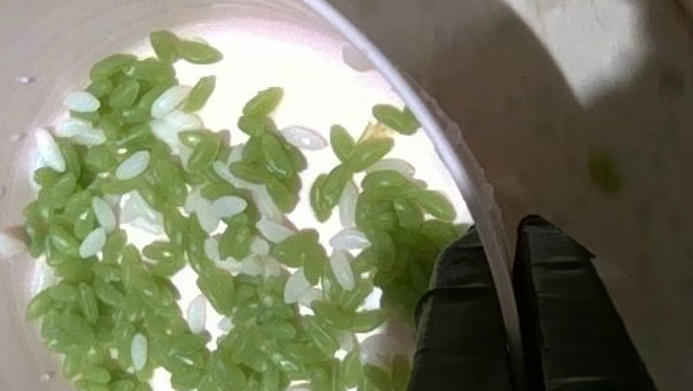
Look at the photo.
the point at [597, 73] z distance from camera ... 154 millimetres
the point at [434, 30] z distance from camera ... 161 millimetres
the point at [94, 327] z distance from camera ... 172 millimetres
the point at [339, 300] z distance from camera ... 156 millimetres
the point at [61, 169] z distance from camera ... 171 millimetres
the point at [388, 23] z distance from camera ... 163 millimetres
